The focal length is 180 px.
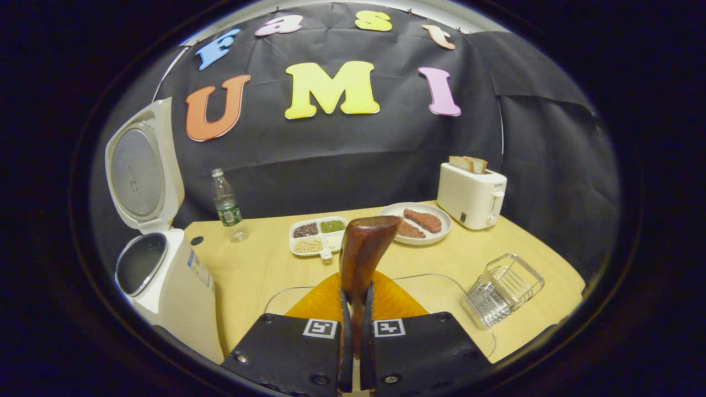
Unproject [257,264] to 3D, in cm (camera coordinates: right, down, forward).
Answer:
(-21.9, 15.9, 33.6)

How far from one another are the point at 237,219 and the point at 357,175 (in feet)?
1.47

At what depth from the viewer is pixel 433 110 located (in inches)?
24.62

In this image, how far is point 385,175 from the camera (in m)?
0.68

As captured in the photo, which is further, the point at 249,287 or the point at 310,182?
the point at 310,182

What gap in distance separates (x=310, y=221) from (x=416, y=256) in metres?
0.31

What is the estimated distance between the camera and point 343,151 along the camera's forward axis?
24.43 inches

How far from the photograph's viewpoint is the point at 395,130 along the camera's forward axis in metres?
0.63

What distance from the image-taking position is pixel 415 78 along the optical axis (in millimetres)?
568

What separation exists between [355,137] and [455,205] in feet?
1.43

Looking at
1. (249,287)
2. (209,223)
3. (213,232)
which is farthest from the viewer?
(209,223)

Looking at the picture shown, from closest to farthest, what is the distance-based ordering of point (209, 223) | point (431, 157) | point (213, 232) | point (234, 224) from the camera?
point (234, 224) < point (213, 232) < point (209, 223) < point (431, 157)

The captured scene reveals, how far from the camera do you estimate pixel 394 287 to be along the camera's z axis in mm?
104

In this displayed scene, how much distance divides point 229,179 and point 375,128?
60.4 cm

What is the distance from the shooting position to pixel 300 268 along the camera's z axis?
332 mm

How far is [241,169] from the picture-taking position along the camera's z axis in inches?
21.63

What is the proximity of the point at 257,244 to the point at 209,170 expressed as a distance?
422 mm

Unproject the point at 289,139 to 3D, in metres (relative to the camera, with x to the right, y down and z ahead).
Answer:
(-0.233, -0.253, 0.565)

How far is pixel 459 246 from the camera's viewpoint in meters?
0.37

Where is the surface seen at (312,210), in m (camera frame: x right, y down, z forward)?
(-0.162, 0.036, 0.667)

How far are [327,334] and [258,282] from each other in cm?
31.6
